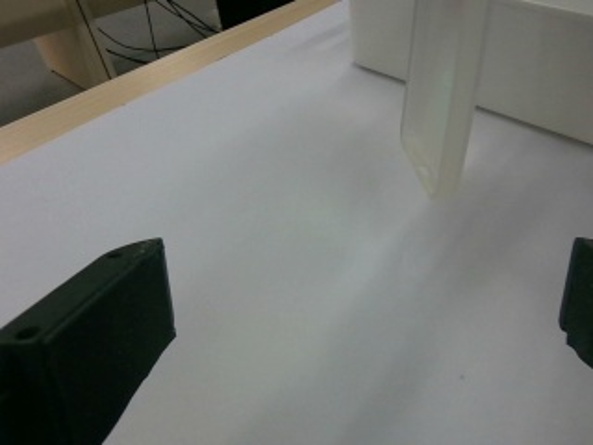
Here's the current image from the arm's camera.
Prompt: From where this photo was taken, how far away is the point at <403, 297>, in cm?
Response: Somewhere near 22.6 centimetres.

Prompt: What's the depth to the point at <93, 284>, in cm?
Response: Approximately 7.4 centimetres.

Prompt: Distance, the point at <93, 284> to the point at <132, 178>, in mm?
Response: approx 257 millimetres

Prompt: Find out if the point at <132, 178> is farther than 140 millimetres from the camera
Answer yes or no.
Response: Yes.

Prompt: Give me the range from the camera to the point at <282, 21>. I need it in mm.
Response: Depth: 572 millimetres.

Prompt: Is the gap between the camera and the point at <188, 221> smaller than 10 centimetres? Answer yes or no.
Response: No.

